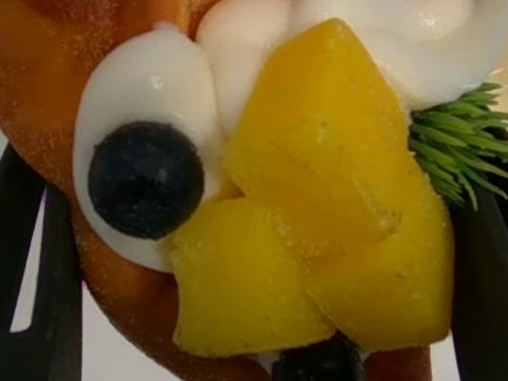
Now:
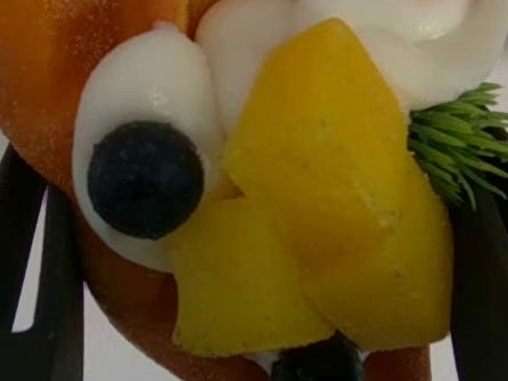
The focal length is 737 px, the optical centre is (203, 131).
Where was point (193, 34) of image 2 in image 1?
moved
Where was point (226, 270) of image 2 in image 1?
moved
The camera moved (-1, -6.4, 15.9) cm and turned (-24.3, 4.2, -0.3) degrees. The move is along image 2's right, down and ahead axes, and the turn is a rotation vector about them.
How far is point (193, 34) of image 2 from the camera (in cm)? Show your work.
Same point in image 1: it moved, so can't triangulate
Estimated depth ~ 10.0 cm
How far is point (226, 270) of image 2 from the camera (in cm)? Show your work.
Same point in image 1: it moved, so can't triangulate
Estimated depth ~ 9.3 cm
